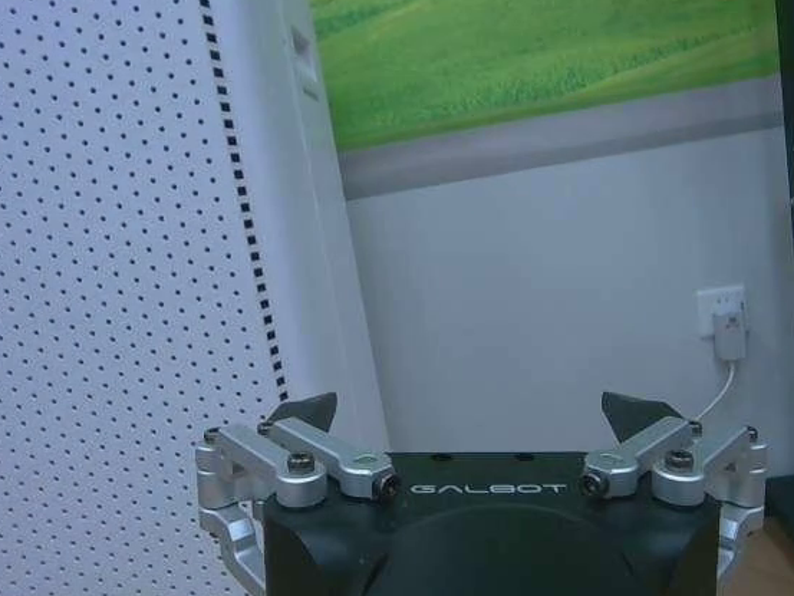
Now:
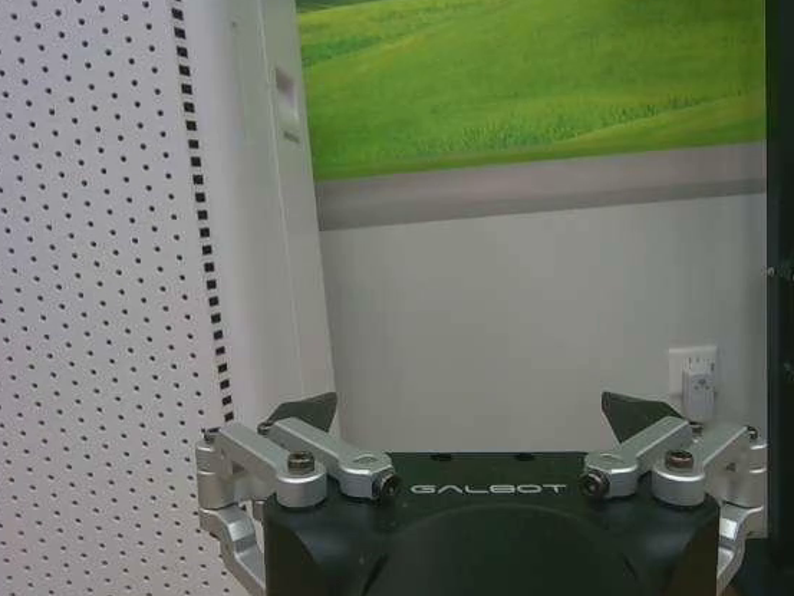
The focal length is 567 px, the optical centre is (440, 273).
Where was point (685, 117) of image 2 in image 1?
[696, 56]
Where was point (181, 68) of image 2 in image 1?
[206, 18]
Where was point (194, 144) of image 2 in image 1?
[223, 91]
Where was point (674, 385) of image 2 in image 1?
[704, 328]
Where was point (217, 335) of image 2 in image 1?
[259, 273]
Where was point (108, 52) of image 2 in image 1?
[137, 9]
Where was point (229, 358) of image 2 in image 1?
[271, 295]
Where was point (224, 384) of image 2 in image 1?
[269, 319]
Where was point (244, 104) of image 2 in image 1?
[267, 54]
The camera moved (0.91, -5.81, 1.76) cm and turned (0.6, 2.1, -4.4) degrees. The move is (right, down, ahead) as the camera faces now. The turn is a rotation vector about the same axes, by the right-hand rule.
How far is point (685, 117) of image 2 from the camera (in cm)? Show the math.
Match in image 1: (696, 56)
Lens distortion: small
Without the rotation = (696, 56) rotated by (-0.6, -2.1, 4.4) degrees = (686, 85)
Parallax in y = 85 − 117 = -32 px
Pixels from centre = 85 − 273 = -188 px
Depth = (focal length × move down − pixels from centre × move ahead) / parallax = (567 × (-5.81) − (-188) × 1.76) / (-32) = (-3294.27 − (-330.88)) / (-32) = -2963.39 / (-32) = 92.6 cm
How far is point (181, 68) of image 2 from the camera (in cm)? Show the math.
Match in image 1: (206, 18)
Lens distortion: small
Without the rotation = (206, 18) rotated by (-0.6, -2.1, 4.4) degrees = (203, 3)
Parallax in y = 3 − 68 = -65 px
Pixels from centre = 3 − 273 = -270 px
Depth = (focal length × move down − pixels from centre × move ahead) / parallax = (567 × (-5.81) − (-270) × 1.76) / (-65) = (-3294.27 − (-475.2)) / (-65) = -2819.07 / (-65) = 43.4 cm
